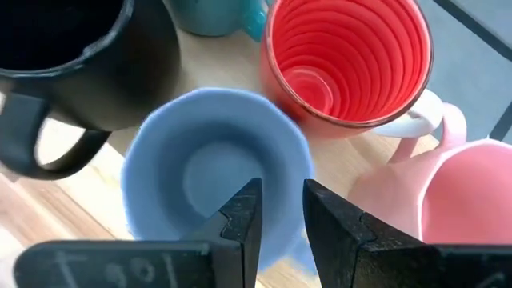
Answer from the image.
wrist-cam end effector alignment to the handle at (26, 112) ... left: 0.115 m, then up: 0.029 m
the handle at (26, 112) depth value ... 0.115 m
